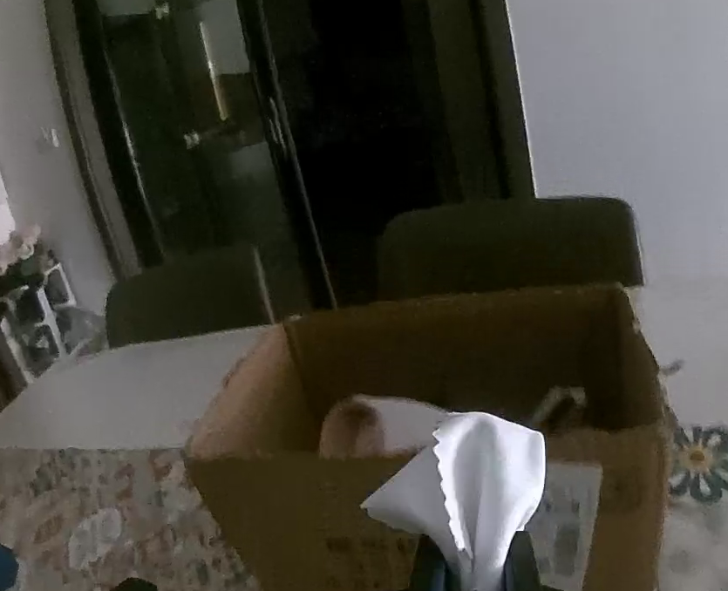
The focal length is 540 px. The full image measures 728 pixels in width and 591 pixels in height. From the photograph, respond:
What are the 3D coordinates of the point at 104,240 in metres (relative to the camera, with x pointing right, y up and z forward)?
(-1.029, 0.259, 1.951)

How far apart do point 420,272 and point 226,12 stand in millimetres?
1365

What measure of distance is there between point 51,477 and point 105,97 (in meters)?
1.683

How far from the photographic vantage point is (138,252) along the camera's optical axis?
2.045 meters

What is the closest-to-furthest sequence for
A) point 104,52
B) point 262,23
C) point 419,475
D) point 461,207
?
point 419,475 → point 461,207 → point 262,23 → point 104,52

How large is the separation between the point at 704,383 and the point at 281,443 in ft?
1.227

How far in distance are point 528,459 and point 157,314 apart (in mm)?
928

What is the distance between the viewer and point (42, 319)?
76.34 inches

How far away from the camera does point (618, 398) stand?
1.038 ft

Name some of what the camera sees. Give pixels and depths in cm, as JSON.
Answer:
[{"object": "cardboard box", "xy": [348, 524], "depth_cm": 23.8}]

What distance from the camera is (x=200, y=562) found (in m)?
0.389

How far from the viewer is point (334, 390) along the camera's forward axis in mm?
387

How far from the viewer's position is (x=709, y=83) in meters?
1.140

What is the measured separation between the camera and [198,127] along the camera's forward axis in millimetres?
1790

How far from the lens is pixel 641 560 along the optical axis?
20.3cm

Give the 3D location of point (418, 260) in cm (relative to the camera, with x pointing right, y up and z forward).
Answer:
(7.6, 5.1, 76.7)

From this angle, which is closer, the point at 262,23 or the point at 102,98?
the point at 262,23

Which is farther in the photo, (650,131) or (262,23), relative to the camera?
(262,23)
